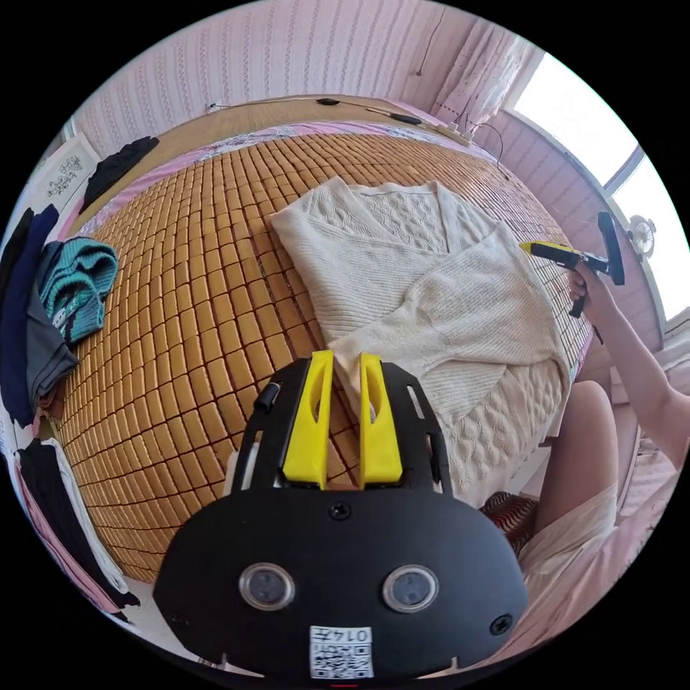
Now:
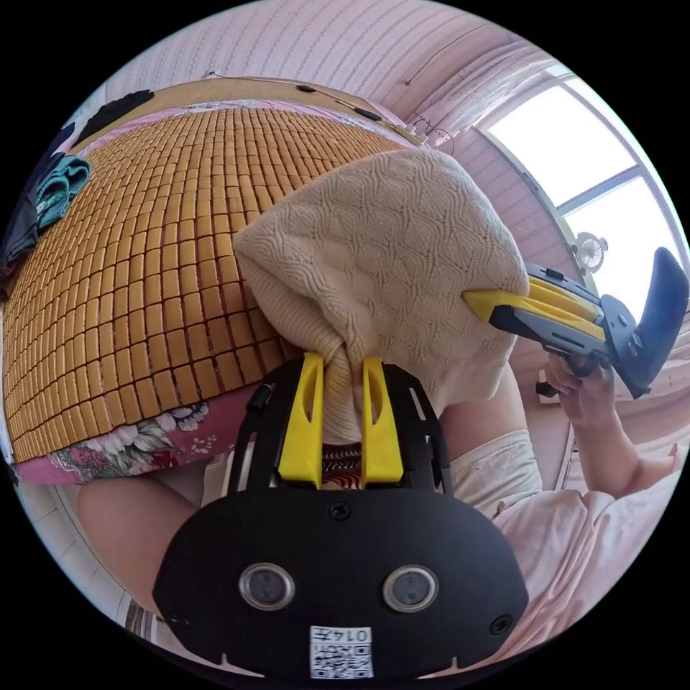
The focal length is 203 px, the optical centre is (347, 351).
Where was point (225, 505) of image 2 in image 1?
on the gripper
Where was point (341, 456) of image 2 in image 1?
hidden
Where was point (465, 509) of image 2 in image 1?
on the gripper
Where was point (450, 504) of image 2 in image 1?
on the gripper
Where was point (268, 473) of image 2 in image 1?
on the gripper
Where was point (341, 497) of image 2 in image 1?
on the gripper
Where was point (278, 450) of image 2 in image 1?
on the gripper
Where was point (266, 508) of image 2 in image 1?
on the gripper
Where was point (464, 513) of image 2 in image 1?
on the gripper
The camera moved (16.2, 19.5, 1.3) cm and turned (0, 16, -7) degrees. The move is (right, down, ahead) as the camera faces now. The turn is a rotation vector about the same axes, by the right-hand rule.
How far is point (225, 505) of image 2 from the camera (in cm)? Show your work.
Same point in image 1: it moves with the camera, so can't triangulate
Depth ≈ 4.3 cm
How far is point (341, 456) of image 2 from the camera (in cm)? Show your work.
Same point in image 1: hidden, so can't triangulate
Depth ≈ 47.2 cm
